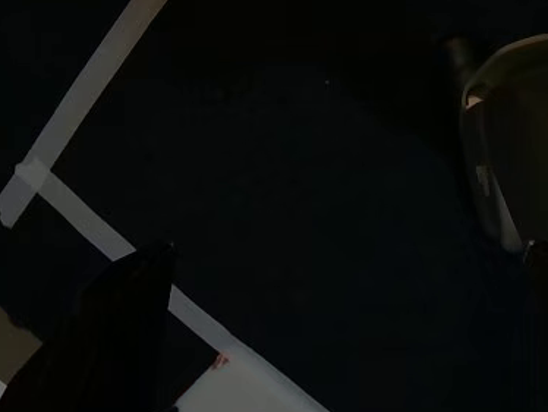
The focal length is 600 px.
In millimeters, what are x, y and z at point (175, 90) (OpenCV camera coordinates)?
(-77, -91, 476)

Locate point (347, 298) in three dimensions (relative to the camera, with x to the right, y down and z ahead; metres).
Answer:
(0.062, 0.077, 0.497)

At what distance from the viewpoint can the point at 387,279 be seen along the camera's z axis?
1.609 feet

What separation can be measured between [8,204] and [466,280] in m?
0.380

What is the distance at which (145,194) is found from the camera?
499mm

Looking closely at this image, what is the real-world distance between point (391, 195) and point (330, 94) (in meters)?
0.095

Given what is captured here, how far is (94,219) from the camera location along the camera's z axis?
0.505m

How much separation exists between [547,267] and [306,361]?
433mm

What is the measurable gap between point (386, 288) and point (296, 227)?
0.089m

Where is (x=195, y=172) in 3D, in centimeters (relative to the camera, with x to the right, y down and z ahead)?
(-6.3, -2.7, 49.2)

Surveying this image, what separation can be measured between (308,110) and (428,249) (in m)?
0.149

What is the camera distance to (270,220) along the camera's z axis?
495mm

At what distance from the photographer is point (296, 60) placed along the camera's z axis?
462 millimetres

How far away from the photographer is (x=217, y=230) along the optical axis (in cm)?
50.1

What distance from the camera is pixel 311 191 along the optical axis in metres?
0.486

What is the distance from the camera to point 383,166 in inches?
18.72

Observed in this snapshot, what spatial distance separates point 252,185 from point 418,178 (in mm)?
134

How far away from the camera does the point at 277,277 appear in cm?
50.2
